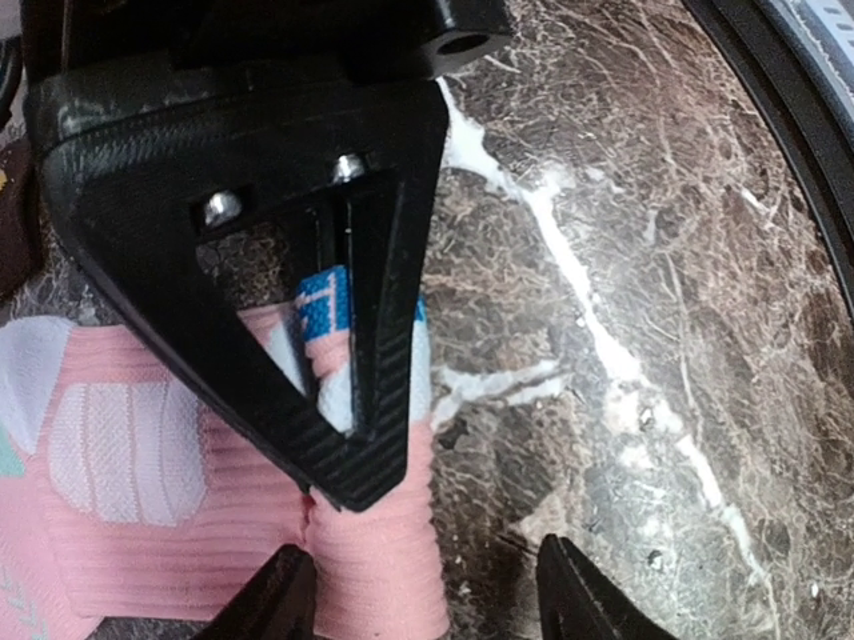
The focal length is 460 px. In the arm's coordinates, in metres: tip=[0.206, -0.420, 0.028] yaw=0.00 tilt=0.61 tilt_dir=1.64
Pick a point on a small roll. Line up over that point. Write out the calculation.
Small roll: pixel (379, 567)
Going straight down, the gripper lands at: (426, 564)
Offset right in the image ≈ -0.009 m
Offset up in the image ≈ 0.001 m
Image right, in the arm's axes = (cos(yaw), sin(yaw)) = (cos(0.00), sin(0.00)) = (1.000, 0.000)
Image up, in the arm's axes = (-sin(yaw), cos(yaw)) = (0.000, 1.000)
Move = offset right × image right + offset up × image up = -0.009 × (1.000, 0.000) + 0.001 × (0.000, 1.000) = (-0.009, 0.001) m
New position = tip + move = (0.206, -0.420) + (-0.009, 0.001) = (0.197, -0.419) m
Distance to move = √((-0.009)² + 0.001²) = 0.009 m
Lined up already (within 0.02 m)? 0.009 < 0.02, so yes
